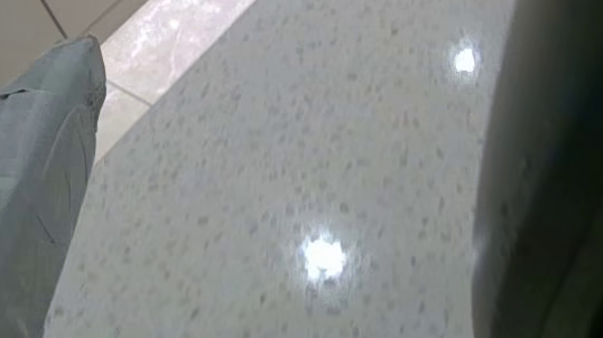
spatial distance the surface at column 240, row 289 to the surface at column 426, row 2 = 0.156 m
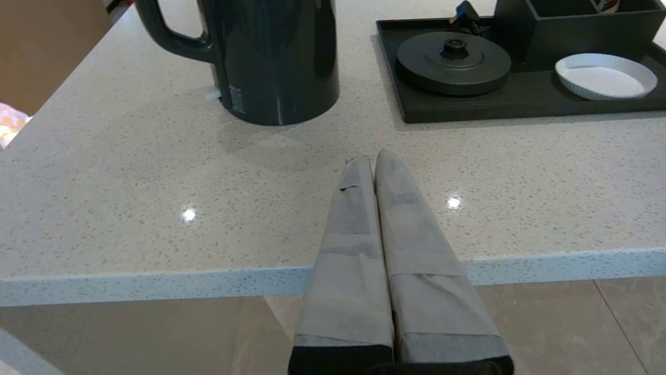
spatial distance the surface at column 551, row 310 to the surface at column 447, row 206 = 1.060 m
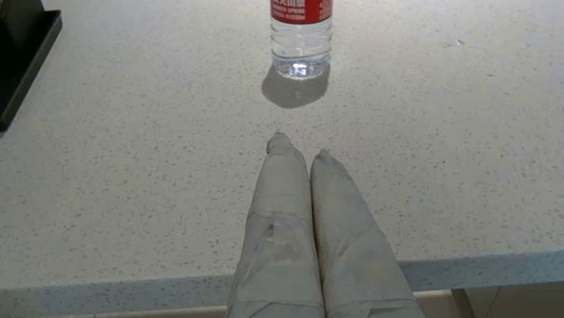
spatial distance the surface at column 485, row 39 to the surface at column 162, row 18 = 0.397 m
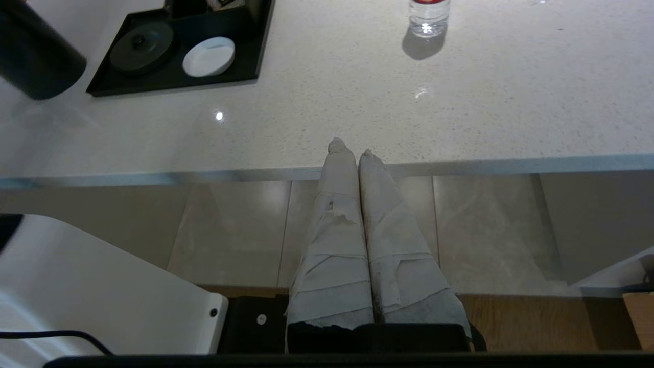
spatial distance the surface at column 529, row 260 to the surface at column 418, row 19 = 0.976 m
